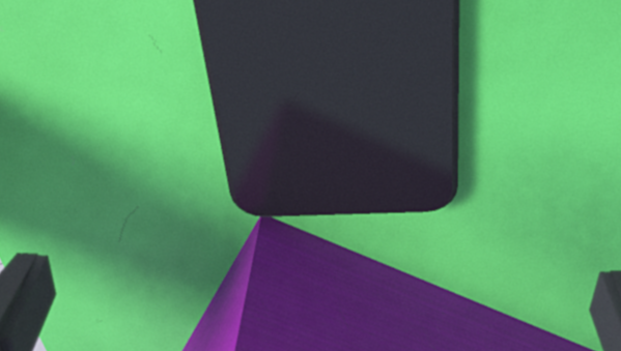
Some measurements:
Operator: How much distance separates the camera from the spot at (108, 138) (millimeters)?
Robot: Looks like 250 millimeters.
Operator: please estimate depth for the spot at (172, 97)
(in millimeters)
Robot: About 240 millimeters from the camera.
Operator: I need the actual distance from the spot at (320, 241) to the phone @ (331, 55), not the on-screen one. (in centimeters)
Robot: Best guess: 7.1 centimeters.
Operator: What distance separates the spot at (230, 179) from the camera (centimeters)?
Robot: About 24.6 centimeters from the camera.
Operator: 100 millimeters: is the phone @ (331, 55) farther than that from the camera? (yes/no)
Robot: yes
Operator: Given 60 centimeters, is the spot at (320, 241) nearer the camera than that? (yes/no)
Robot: yes
